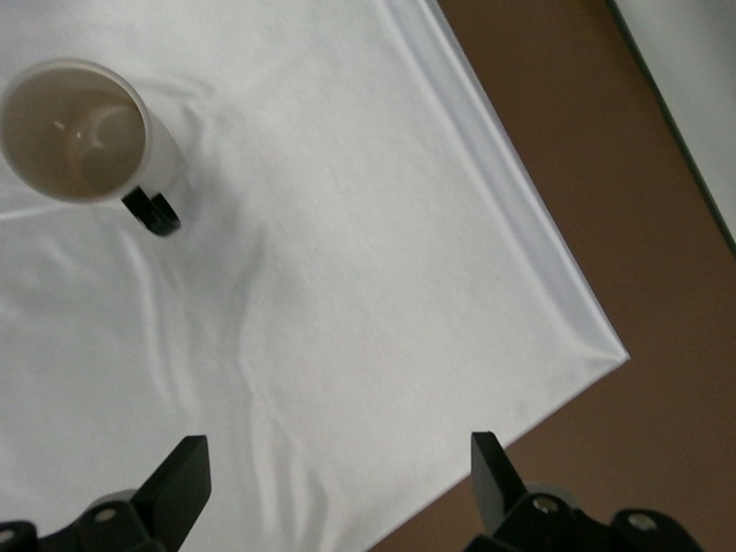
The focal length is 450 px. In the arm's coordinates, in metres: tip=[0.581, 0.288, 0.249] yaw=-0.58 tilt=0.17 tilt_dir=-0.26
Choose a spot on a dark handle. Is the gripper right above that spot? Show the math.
Dark handle: pixel (154, 212)
Spot straight below the gripper: (313, 325)
Offset right in the picture: about -0.115 m
Offset up in the picture: about 0.099 m
Picture right, in the arm's axes = (cos(yaw), sin(yaw)) = (cos(-0.58), sin(-0.58)) = (0.836, -0.548)
Picture up, in the arm's axes = (-sin(yaw), cos(yaw)) = (0.548, 0.836)
Move = offset right * picture right + offset up * picture up = -0.115 * (0.836, -0.548) + 0.099 * (0.548, 0.836) = (-0.042, 0.146) m
Target = tip + move = (0.581, 0.288) + (-0.042, 0.146) = (0.539, 0.434) m
Length of the move = sqrt((-0.042)^2 + 0.146^2) = 0.152 m
Lined up (within 0.02 m)? 0.152 >= 0.02, so no
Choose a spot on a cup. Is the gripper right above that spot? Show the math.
Cup: pixel (83, 140)
Spot straight below the gripper: (313, 325)
Offset right in the picture: about -0.186 m
Offset up in the picture: about 0.163 m
Picture right, in the arm's axes = (cos(yaw), sin(yaw)) = (cos(-0.58), sin(-0.58)) = (0.836, -0.548)
Picture up, in the arm's axes = (-sin(yaw), cos(yaw)) = (0.548, 0.836)
Move = offset right * picture right + offset up * picture up = -0.186 * (0.836, -0.548) + 0.163 * (0.548, 0.836) = (-0.066, 0.238) m
Target = tip + move = (0.581, 0.288) + (-0.066, 0.238) = (0.515, 0.526) m
Length of the move = sqrt((-0.066)^2 + 0.238^2) = 0.247 m
Lined up (within 0.02 m)? 0.247 >= 0.02, so no
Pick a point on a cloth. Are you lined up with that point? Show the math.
Cloth: pixel (366, 296)
Spot straight below the gripper: (313, 325)
Offset right in the picture: about 0.051 m
Offset up in the picture: about 0.026 m
Picture right, in the arm's axes = (cos(yaw), sin(yaw)) = (cos(-0.58), sin(-0.58)) = (0.836, -0.548)
Picture up, in the arm's axes = (-sin(yaw), cos(yaw)) = (0.548, 0.836)
Move = offset right * picture right + offset up * picture up = 0.051 * (0.836, -0.548) + 0.026 * (0.548, 0.836) = (0.057, -0.006) m
Target = tip + move = (0.581, 0.288) + (0.057, -0.006) = (0.638, 0.282) m
Length of the move = sqrt(0.057^2 + (-0.006)^2) = 0.057 m
Lined up (within 0.02 m)? 0.057 >= 0.02, so no
